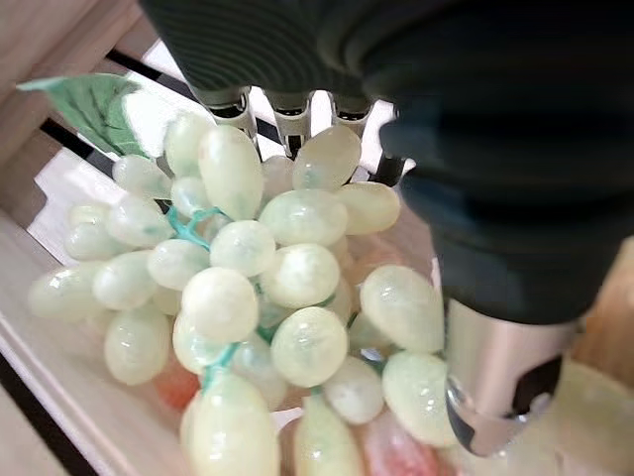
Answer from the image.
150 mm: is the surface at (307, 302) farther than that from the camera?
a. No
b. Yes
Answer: a. No
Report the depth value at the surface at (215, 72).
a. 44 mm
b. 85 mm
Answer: b. 85 mm
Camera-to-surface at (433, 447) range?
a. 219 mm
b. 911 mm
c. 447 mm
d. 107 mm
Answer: d. 107 mm
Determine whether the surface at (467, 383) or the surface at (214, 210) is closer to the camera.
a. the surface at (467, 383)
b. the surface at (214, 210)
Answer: a. the surface at (467, 383)
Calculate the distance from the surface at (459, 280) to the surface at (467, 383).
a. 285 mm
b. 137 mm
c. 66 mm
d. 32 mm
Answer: d. 32 mm
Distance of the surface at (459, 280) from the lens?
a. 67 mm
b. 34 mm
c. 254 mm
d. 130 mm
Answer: a. 67 mm
